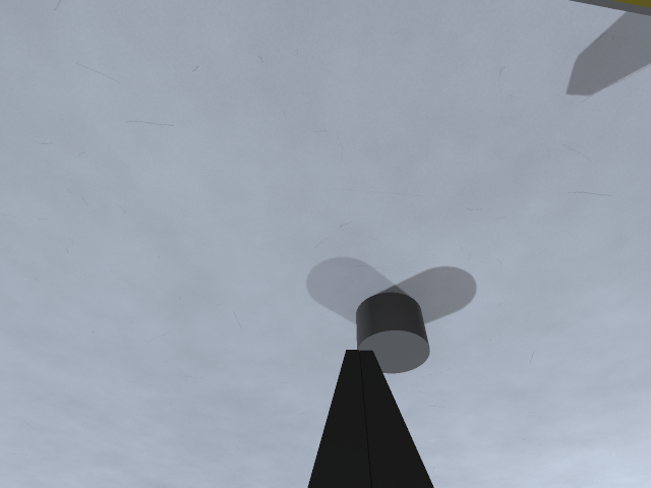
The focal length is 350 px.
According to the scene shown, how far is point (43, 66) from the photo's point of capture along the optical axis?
130mm

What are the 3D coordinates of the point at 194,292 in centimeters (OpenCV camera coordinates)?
(-7.4, 2.7, 20.1)

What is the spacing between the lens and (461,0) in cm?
11.2

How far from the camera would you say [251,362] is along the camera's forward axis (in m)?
0.24

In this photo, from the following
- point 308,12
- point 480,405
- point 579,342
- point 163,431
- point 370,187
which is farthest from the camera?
point 163,431

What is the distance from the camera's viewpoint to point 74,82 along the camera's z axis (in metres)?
0.13

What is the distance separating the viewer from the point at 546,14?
0.11 metres

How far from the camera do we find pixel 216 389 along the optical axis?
266mm

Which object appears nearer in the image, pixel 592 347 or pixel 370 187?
pixel 370 187

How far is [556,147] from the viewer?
140 millimetres

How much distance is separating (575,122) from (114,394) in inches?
13.37

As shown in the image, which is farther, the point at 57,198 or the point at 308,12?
the point at 57,198

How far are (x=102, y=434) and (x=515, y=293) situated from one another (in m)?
0.36

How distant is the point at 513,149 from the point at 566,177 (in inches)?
1.10

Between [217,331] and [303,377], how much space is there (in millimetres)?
71

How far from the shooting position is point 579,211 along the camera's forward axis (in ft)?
0.52

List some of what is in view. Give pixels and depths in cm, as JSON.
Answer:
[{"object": "cylinder", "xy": [393, 331], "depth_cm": 17.4}]

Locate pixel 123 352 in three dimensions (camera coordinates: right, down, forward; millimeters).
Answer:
(-138, 74, 241)
